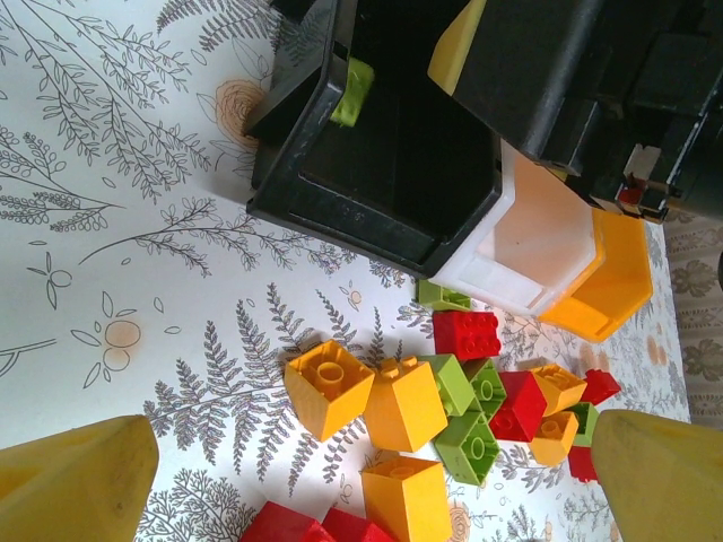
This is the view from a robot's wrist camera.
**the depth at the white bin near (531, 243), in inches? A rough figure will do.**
The white bin near (531, 243) sits about 14 inches away.

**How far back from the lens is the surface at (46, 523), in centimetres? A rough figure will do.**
Roughly 6 centimetres from the viewpoint.

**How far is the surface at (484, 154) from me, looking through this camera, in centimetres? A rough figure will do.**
Maybe 25 centimetres.

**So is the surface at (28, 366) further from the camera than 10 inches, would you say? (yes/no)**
no

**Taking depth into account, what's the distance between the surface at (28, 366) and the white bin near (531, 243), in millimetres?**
approx 320 millimetres

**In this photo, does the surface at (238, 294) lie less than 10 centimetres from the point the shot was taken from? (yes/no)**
no

